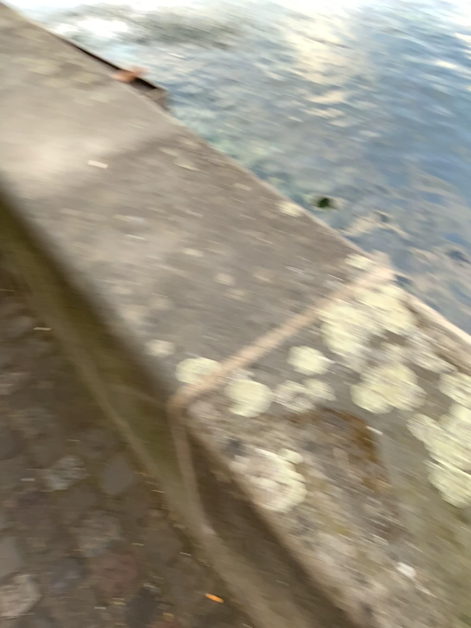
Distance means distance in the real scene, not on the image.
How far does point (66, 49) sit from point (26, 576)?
4.70ft

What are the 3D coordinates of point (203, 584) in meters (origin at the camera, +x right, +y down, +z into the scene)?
(-0.07, 0.62, 1.19)

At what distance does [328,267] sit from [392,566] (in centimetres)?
48

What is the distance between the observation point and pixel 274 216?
996 mm

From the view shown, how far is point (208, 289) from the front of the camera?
2.86 feet

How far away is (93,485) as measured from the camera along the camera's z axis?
4.50 feet

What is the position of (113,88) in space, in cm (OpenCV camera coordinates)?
(-32, -59, 138)

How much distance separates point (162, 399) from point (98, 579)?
70 cm

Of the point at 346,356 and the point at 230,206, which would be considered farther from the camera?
the point at 230,206

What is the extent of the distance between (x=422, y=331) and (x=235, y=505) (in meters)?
0.38

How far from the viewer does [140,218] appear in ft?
3.31

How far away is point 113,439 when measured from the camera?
145 centimetres

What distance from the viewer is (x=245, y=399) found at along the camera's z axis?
28.7 inches

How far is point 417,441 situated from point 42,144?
1.03 meters

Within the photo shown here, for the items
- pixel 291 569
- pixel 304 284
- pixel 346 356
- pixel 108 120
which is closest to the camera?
pixel 291 569

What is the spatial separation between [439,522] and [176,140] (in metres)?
0.95

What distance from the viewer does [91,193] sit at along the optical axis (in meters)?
1.07

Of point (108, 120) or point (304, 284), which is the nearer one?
point (304, 284)

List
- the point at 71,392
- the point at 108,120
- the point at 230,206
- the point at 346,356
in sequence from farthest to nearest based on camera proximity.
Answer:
the point at 71,392
the point at 108,120
the point at 230,206
the point at 346,356

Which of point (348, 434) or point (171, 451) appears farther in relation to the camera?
point (171, 451)

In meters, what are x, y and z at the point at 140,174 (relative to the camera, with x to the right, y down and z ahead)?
(-0.20, -0.29, 1.11)

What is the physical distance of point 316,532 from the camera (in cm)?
60

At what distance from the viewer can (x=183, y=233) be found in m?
0.97
